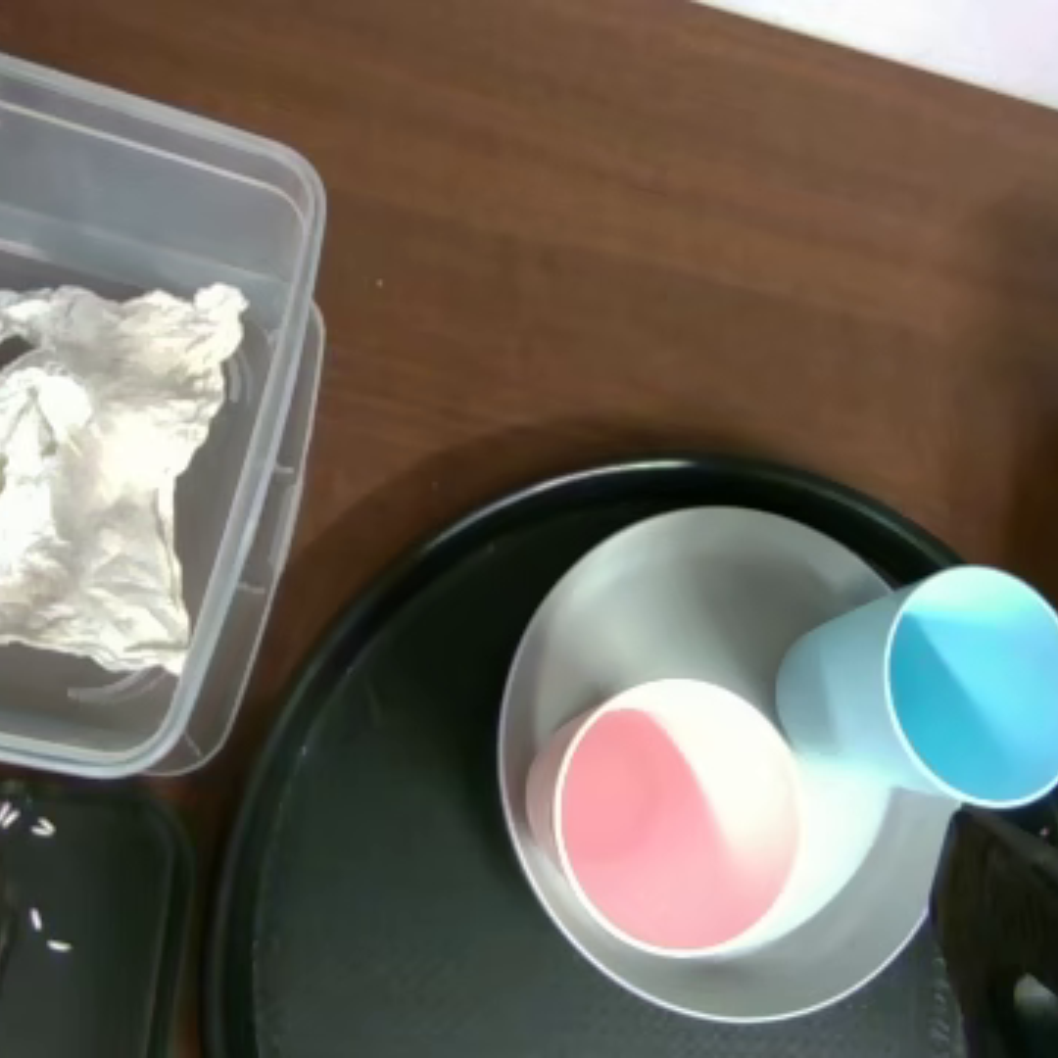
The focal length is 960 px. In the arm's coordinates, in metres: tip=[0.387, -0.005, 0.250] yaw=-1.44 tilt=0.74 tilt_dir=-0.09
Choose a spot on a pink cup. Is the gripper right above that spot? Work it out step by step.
Pink cup: pixel (665, 774)
Spot straight below the gripper: (331, 805)
Gap right in the picture ~ 0.094 m
Gap up in the picture ~ 0.012 m
Picture right, in the arm's axes = (cos(yaw), sin(yaw)) = (cos(-1.44), sin(-1.44)) = (0.130, -0.991)
Picture up, in the arm's axes = (-sin(yaw), cos(yaw)) = (0.991, 0.130)
Move = gap right * picture right + gap up * picture up = 0.094 * (0.130, -0.991) + 0.012 * (0.991, 0.130) = (0.024, -0.092) m
Goal = tip + move = (0.387, -0.005) + (0.024, -0.092) = (0.411, -0.097) m
Distance to move = sqrt(0.024**2 + (-0.092)**2) = 0.095 m
Lined up (within 0.02 m)? 0.095 >= 0.02, so no
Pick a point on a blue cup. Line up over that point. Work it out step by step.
Blue cup: pixel (933, 686)
Spot straight below the gripper: (331, 805)
Gap right in the picture ~ 0.222 m
Gap up in the picture ~ 0.045 m
Picture right, in the arm's axes = (cos(yaw), sin(yaw)) = (cos(-1.44), sin(-1.44)) = (0.130, -0.991)
Picture up, in the arm's axes = (-sin(yaw), cos(yaw)) = (0.991, 0.130)
Move = gap right * picture right + gap up * picture up = 0.222 * (0.130, -0.991) + 0.045 * (0.991, 0.130) = (0.073, -0.214) m
Goal = tip + move = (0.387, -0.005) + (0.073, -0.214) = (0.460, -0.219) m
Distance to move = sqrt(0.073**2 + (-0.214)**2) = 0.226 m
Lined up already (within 0.02 m)? 0.226 >= 0.02, so no
